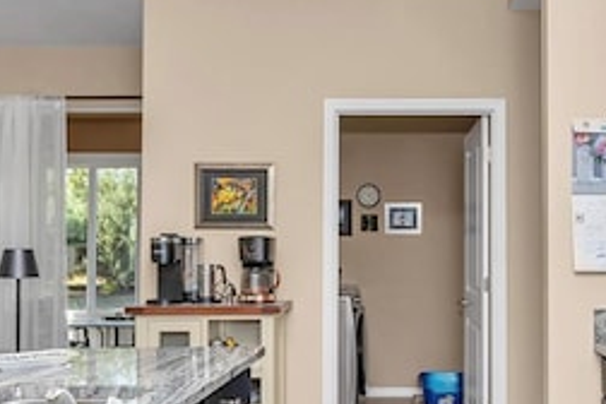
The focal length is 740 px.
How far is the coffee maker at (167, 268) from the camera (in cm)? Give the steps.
Edges: (167, 233), (168, 303)
Physical size ≈ 36.9 cm
Size in the image = √((168 − 167)² + (303 − 233)²) = 70 px
Distance from the camera = focal length × physical size ÷ size in the image = 740 × 36.9 ÷ 70 = 390.1 cm
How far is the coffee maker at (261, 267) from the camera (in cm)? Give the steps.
Edges: (257, 233), (259, 301)
Physical size ≈ 35.4 cm
Size in the image = √((259 − 257)² + (301 − 233)²) = 68 px
Distance from the camera = focal length × physical size ÷ size in the image = 740 × 35.4 ÷ 68 = 385.2 cm
